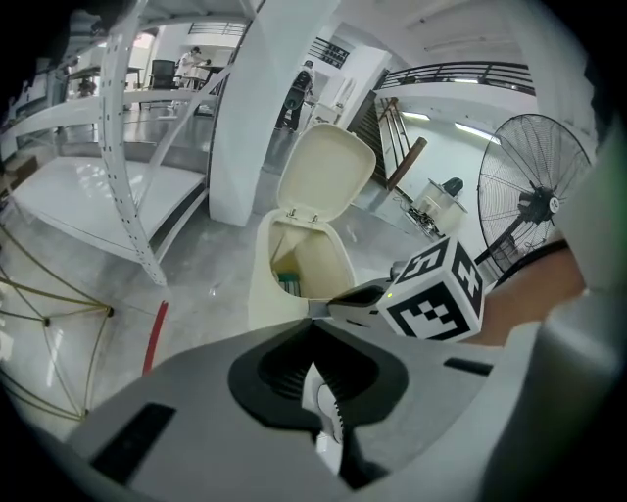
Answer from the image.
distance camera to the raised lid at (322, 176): 32 cm
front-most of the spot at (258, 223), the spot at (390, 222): the spot at (258, 223)
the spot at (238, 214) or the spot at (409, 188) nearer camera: the spot at (238, 214)
